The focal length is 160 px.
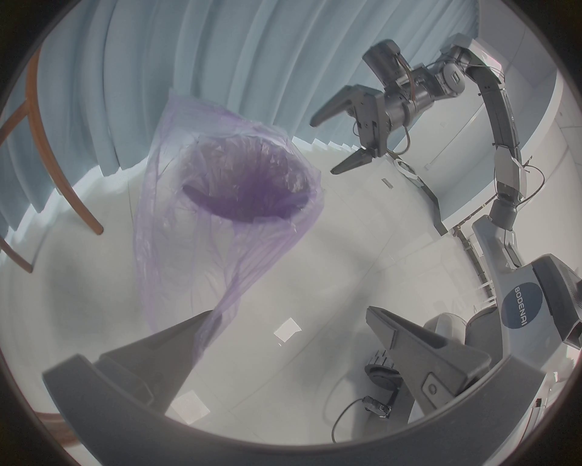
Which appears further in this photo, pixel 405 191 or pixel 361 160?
pixel 405 191

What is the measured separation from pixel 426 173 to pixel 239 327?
9.227 ft

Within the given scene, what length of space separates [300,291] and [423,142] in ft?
8.652

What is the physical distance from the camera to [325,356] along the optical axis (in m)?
0.320

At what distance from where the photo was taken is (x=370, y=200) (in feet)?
2.815

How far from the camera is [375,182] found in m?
1.067

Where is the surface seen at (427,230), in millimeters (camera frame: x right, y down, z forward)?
(1145, -21, 1059)

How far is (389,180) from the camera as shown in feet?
4.154

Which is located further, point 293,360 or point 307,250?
point 307,250

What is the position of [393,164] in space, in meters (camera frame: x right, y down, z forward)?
(1.416, -0.942, 1.824)

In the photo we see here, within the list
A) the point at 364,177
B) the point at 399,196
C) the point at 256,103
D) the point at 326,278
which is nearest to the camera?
the point at 326,278

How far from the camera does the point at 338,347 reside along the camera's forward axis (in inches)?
13.49

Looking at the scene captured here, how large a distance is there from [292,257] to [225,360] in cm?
30.6

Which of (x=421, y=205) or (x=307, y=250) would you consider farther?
(x=421, y=205)

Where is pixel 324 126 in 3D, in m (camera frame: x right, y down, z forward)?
(0.219, -0.702, 0.909)

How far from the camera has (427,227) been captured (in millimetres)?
1088

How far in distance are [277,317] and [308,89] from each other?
869mm

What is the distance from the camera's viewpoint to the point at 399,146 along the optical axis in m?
1.916

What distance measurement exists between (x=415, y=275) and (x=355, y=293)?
47.2 centimetres

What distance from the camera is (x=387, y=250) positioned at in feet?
2.171

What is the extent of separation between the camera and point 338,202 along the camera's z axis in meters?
0.703

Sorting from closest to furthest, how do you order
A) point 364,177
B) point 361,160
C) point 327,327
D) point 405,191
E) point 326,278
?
point 361,160
point 327,327
point 326,278
point 364,177
point 405,191

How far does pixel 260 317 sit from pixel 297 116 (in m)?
0.831
